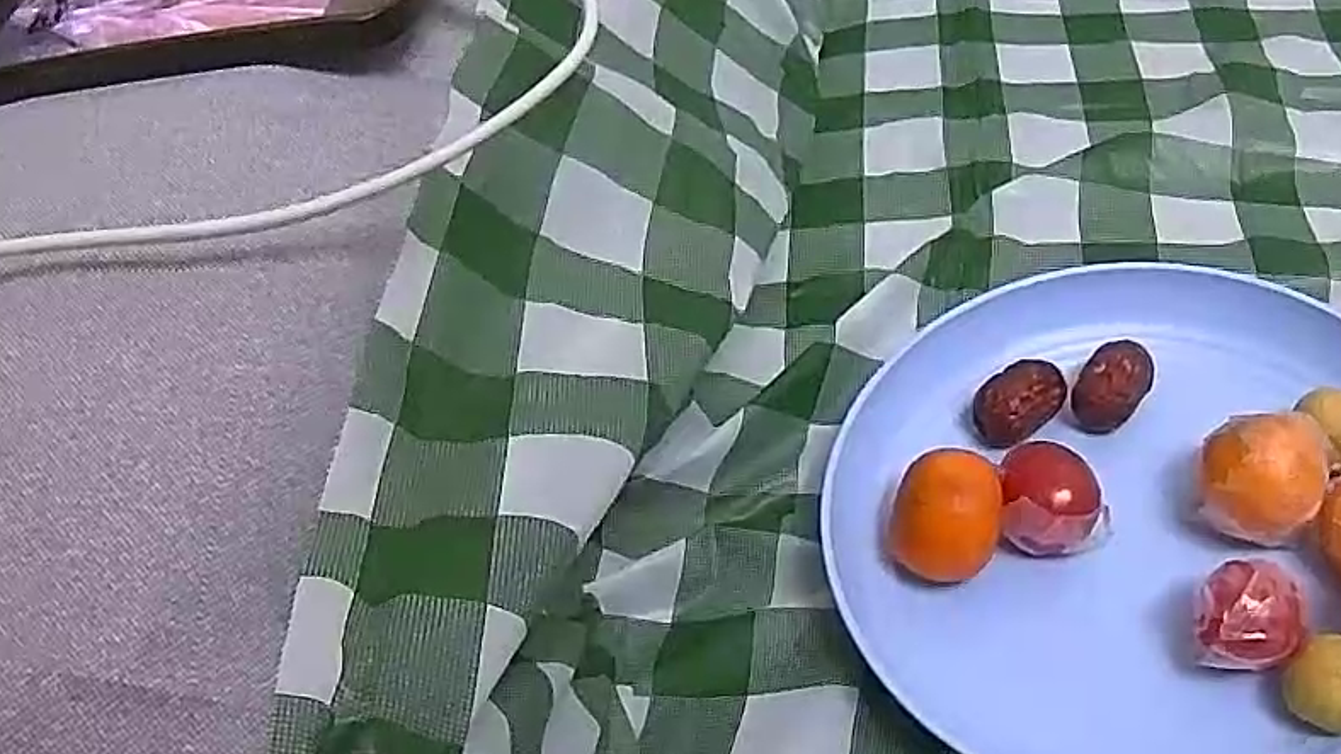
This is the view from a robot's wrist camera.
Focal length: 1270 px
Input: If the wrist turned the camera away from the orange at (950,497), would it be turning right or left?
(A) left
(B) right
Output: A
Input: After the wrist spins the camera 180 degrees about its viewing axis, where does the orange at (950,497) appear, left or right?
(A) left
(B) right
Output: A
